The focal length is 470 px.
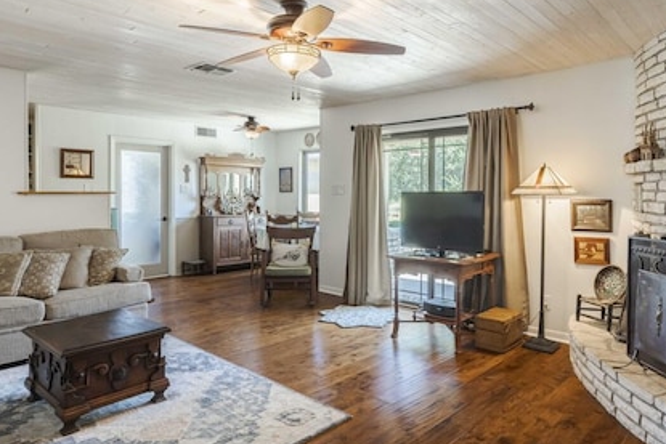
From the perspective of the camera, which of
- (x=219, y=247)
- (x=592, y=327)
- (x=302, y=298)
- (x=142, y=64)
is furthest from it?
(x=219, y=247)

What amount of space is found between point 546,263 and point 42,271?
4.33m

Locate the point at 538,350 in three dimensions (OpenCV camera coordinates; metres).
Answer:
(1.72, 1.07, 3.87)

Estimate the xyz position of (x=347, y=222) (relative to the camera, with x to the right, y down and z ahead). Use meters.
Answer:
(0.20, -0.01, 5.86)

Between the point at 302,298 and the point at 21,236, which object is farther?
the point at 302,298

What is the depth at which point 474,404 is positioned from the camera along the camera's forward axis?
2.92m

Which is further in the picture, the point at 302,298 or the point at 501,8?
the point at 302,298

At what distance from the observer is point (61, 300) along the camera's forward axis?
3.85 metres

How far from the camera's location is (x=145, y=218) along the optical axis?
7242mm

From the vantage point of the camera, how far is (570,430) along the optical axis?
258cm

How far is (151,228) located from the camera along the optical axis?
288 inches

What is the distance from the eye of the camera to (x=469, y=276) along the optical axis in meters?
4.11

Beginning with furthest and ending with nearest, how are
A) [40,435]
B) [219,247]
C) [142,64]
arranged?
[219,247] > [142,64] > [40,435]

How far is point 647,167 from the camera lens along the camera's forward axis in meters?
3.01

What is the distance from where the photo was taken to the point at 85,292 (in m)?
4.05

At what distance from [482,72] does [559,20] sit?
1.31 metres

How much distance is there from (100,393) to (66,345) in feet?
1.14

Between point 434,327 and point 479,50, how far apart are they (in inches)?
103

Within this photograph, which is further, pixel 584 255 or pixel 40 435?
pixel 584 255

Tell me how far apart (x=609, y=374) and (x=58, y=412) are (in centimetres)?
317

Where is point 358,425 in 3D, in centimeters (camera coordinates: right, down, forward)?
(15, 115, 269)

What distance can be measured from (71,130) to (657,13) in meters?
6.60

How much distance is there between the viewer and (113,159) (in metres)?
6.80
